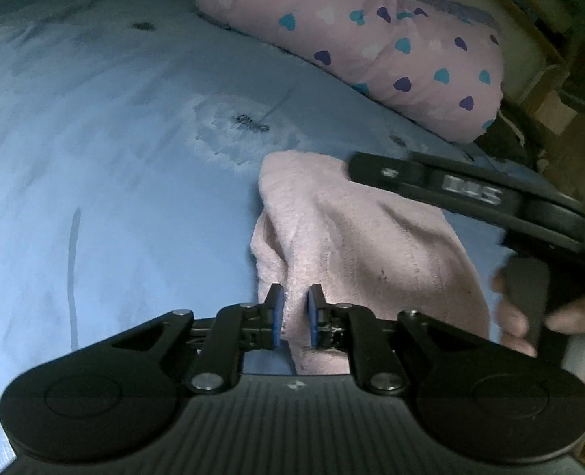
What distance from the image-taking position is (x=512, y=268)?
0.135m

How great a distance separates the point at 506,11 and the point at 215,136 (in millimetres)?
1413

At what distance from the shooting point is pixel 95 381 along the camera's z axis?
0.053 meters

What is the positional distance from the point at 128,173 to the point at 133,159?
1.9 centimetres

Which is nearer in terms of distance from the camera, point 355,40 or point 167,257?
point 167,257

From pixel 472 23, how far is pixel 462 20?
3.6 centimetres

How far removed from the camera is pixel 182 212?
24.7 cm

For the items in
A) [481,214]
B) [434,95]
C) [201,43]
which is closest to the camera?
[481,214]

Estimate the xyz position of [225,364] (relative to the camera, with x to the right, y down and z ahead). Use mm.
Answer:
(-17, 32, 70)

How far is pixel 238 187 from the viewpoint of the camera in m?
0.293

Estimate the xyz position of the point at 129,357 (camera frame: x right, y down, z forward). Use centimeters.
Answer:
(-4.1, 3.1, 6.5)

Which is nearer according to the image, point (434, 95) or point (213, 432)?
point (213, 432)

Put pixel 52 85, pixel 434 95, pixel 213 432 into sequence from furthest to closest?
pixel 434 95, pixel 52 85, pixel 213 432

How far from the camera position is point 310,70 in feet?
2.017

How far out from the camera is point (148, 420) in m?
0.046

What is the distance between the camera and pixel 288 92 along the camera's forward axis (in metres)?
0.492

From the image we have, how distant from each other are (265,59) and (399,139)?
336 mm

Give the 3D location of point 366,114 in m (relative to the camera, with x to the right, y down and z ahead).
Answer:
(0.158, -0.261, 0.599)

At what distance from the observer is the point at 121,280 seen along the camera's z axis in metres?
0.188

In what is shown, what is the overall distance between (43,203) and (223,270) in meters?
0.167

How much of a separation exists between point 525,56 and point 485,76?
2.711 ft

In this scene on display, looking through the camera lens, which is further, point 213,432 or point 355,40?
point 355,40

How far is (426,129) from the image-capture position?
0.732 m
